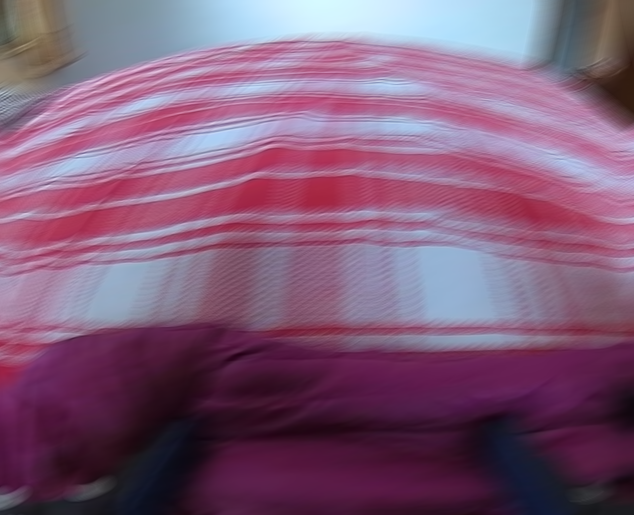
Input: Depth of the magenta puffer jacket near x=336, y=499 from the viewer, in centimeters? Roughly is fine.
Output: 8 cm
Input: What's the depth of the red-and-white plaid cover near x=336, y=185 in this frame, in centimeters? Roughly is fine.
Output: 20 cm
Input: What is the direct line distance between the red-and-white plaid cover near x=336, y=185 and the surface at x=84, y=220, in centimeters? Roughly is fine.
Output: 18 cm
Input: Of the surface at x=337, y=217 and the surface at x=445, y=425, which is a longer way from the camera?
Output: the surface at x=337, y=217
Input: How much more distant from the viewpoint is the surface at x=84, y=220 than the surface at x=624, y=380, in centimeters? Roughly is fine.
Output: 11 cm
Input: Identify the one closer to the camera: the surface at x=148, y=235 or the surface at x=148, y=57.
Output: the surface at x=148, y=235
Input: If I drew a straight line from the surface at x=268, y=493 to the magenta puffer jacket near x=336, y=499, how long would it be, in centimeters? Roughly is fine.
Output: 2 cm
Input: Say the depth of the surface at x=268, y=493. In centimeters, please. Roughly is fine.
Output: 8 cm
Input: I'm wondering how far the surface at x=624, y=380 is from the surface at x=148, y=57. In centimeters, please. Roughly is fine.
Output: 224 cm
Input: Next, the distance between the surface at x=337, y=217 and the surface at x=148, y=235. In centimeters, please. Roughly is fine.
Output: 11 cm
